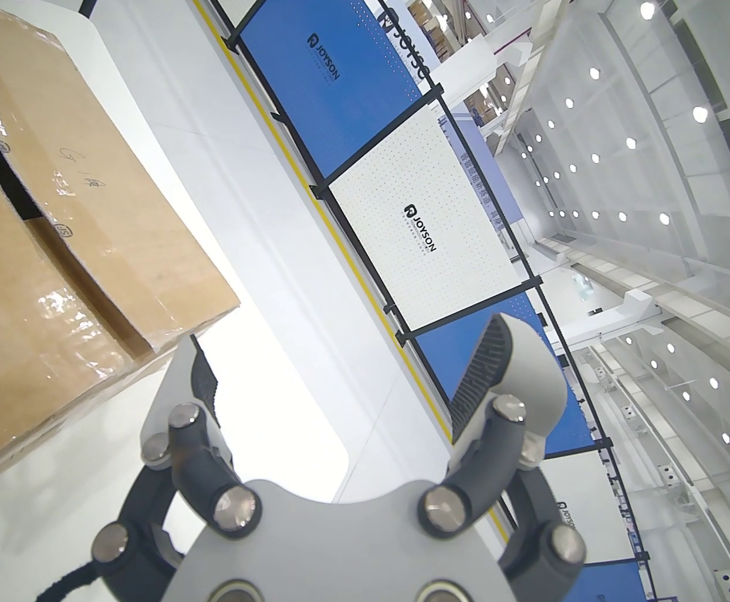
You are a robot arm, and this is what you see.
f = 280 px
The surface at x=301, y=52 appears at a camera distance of 2.1m.
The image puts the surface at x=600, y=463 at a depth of 2.1m.
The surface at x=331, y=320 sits 1.8m from the camera.
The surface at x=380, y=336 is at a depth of 2.3m.
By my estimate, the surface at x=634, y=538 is 2.2m from the camera.
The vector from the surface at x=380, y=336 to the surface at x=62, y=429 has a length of 2.1m.
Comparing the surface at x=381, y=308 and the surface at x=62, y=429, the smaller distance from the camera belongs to the surface at x=62, y=429.
